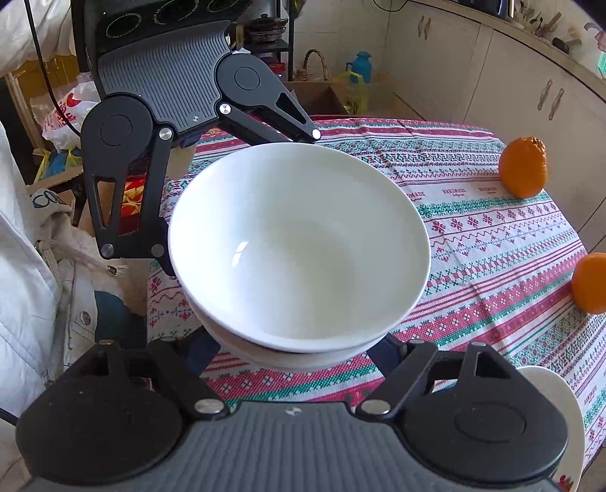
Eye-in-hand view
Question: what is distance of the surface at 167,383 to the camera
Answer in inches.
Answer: 2.6 in

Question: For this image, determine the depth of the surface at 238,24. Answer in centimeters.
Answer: 101.9 cm

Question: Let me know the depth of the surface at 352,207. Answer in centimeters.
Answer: 14.2 cm

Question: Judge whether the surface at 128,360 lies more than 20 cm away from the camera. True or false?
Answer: false

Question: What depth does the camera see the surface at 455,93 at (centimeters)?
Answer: 102.8 cm

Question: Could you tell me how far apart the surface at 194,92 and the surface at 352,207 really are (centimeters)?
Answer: 11.1 cm

